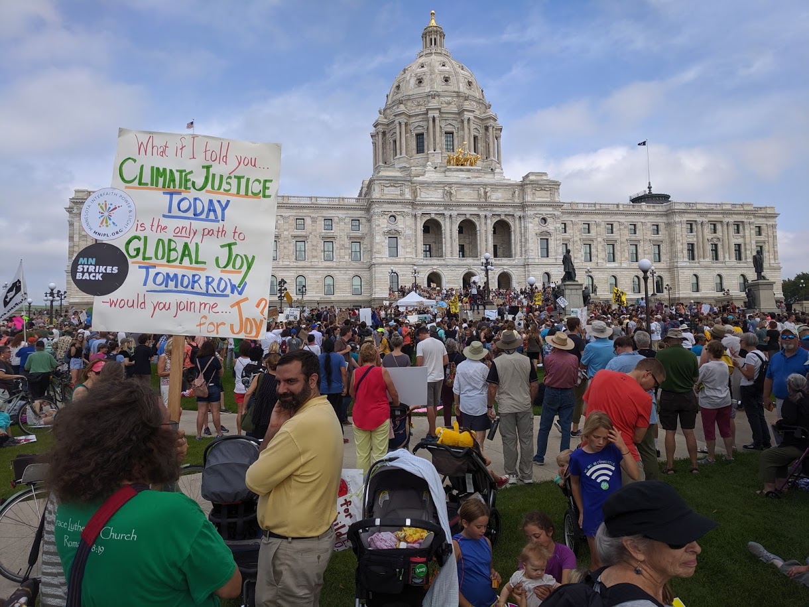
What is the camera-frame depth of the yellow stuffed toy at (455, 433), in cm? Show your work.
Opposite edges: (435, 433), (474, 437)
Real span across the line of sight ≈ 38.7 cm
Span in pixels = √((474 − 435)² + (437 − 433)²) = 39 px
Focal length ≈ 520 px
Distance from the camera = focal length × real span / span in pixels = 520 × 38.7 / 39 = 516.0 cm
